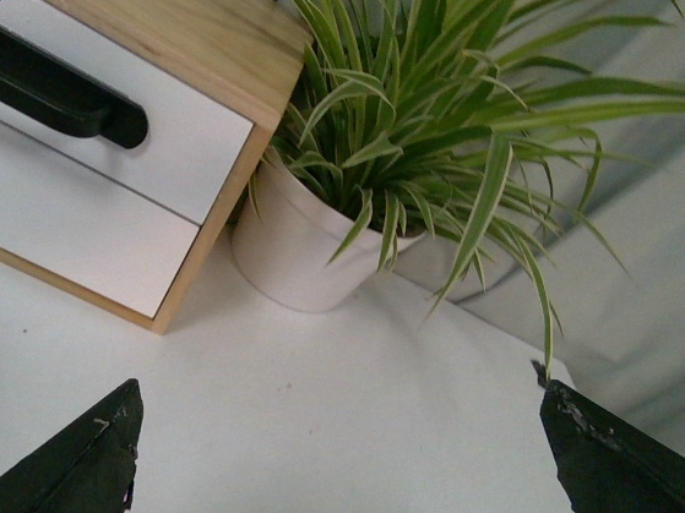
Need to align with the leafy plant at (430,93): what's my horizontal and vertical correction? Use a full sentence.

For a straight-on approach to the leafy plant at (430,93), shift the end effector 8.6 cm right and 1.5 cm up.

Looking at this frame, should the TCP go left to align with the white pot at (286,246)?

yep

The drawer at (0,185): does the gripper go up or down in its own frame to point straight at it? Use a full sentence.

For pointing at the drawer at (0,185), the required vertical shift in the tool frame is down.

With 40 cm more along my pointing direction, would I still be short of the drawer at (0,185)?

nope

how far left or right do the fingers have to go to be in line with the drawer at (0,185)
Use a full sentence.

Laterally, the drawer at (0,185) lies away from the gripper tips by 20.3 cm left.

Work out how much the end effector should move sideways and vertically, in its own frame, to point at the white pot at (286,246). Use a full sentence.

The alignment correction needed for the white pot at (286,246) in the gripper frame is 1.6 cm left and 12.5 cm down.

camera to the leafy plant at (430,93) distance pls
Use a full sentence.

The depth of the leafy plant at (430,93) is 33.4 cm.

